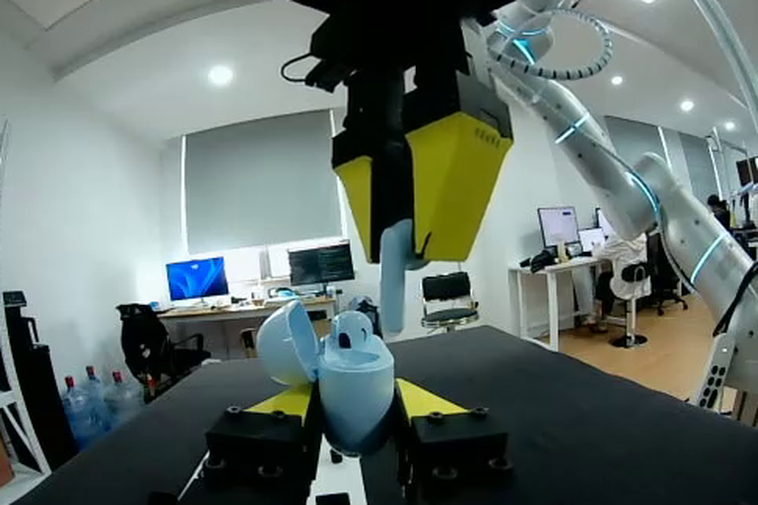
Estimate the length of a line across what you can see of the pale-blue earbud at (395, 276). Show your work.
True size ≈ 3.2 cm
Opposite edges: (393, 334), (397, 224)
Apparent size = √((397 - 393)² + (334 - 224)²) = 110 px
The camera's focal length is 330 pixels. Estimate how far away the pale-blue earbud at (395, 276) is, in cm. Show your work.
Distance = focal length × true size / apparent size = 330 × 3.2 / 110 = 9.6 cm
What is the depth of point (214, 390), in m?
0.506
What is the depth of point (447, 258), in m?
0.087
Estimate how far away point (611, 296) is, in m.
2.186
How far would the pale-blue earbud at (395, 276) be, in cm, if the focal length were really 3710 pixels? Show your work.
Distance = focal length × true size / apparent size = 3710 × 3.2 / 110 = 107.9 cm
